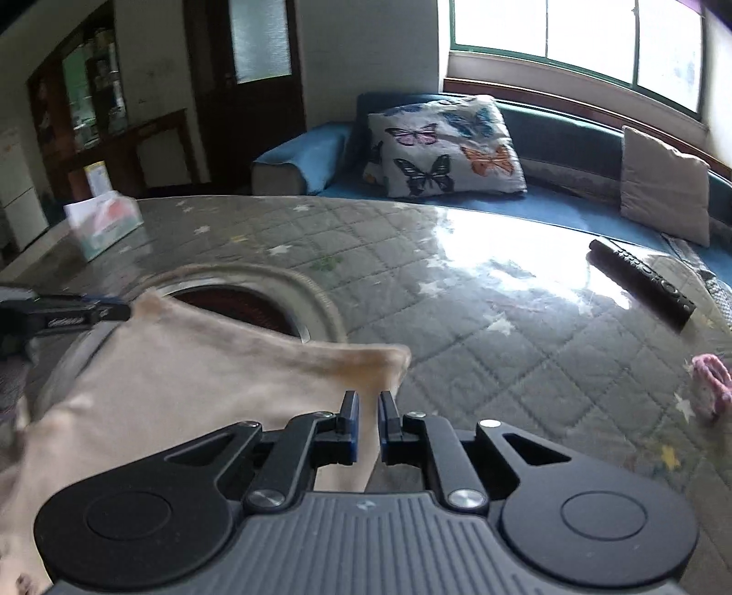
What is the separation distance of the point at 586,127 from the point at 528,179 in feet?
1.400

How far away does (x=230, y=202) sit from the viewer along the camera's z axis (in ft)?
1.645

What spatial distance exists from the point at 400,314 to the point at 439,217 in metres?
0.194

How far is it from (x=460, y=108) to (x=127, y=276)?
142.6 cm

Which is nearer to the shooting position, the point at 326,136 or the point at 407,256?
the point at 407,256

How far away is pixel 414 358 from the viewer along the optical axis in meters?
0.249

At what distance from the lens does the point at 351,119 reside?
1.666m

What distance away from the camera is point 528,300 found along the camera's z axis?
29.1cm

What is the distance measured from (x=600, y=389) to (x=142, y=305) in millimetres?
425

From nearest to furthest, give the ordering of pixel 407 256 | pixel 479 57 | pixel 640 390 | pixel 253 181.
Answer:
pixel 640 390 → pixel 407 256 → pixel 253 181 → pixel 479 57

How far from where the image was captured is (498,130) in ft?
4.022

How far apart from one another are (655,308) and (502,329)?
20.7 cm

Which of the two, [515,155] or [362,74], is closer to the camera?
[515,155]

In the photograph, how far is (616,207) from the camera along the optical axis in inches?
50.15

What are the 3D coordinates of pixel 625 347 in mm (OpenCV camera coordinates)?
(234, 27, 240)

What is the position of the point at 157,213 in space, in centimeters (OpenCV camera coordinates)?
(-37.4, -18.7, 51.2)

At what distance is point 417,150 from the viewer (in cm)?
123.7

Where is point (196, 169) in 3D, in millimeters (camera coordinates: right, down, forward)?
(-1263, -1108, 2163)

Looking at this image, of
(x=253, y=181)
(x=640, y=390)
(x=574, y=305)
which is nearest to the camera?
(x=640, y=390)

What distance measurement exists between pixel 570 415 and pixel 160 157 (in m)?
2.908

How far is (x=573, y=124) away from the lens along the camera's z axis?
1195 mm

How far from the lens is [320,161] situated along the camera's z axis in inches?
49.22

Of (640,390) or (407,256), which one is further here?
(407,256)
